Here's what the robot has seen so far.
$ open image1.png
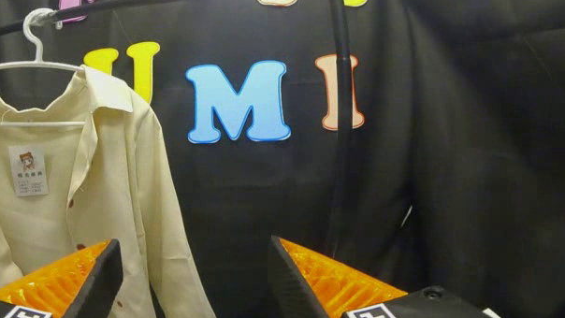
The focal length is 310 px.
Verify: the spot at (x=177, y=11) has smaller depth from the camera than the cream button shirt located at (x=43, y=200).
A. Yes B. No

B.

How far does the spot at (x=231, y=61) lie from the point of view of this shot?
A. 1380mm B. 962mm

B.

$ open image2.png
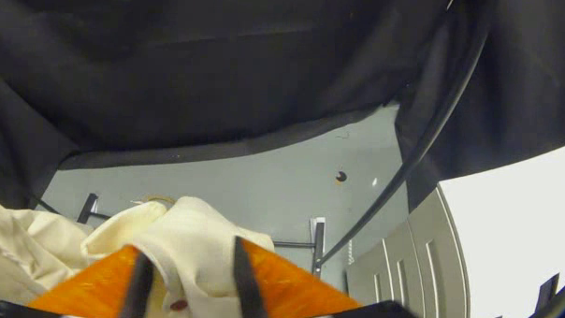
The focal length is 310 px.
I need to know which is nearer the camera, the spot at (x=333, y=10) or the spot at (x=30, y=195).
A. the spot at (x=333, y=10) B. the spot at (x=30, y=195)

A.

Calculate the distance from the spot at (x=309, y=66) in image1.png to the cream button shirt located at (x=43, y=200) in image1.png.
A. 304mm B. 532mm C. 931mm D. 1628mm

C.

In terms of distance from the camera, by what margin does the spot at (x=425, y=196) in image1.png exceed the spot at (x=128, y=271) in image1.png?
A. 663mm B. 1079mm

A.

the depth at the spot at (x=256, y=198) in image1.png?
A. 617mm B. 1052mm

B.

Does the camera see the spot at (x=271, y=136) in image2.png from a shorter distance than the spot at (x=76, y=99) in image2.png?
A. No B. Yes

A.

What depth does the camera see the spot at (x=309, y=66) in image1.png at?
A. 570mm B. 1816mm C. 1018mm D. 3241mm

C.

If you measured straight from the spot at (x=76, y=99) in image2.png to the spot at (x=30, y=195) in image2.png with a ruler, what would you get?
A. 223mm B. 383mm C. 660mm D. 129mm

C.

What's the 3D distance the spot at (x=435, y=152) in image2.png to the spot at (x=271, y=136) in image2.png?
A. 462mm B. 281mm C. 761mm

C.

